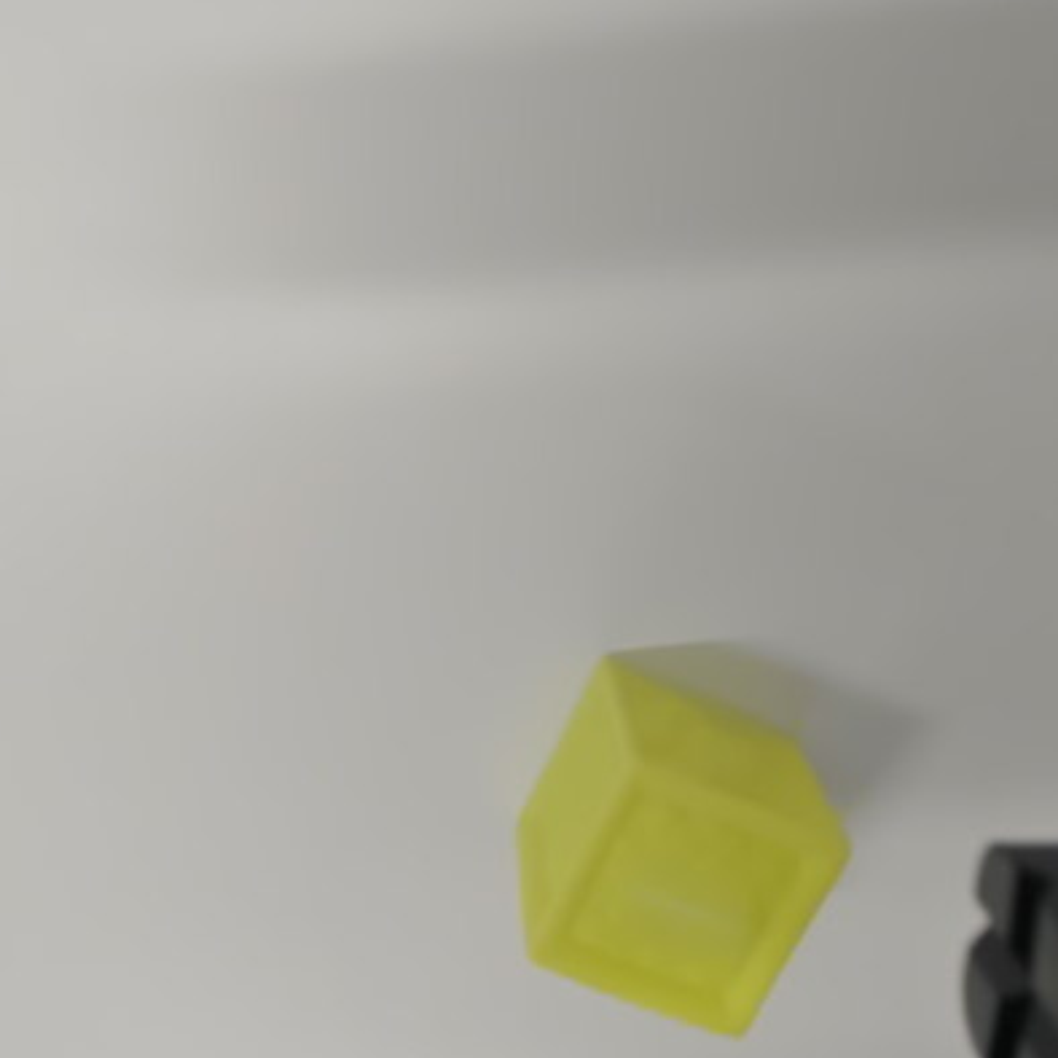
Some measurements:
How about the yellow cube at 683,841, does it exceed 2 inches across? yes
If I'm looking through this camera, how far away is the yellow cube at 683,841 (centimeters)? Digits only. 30.0
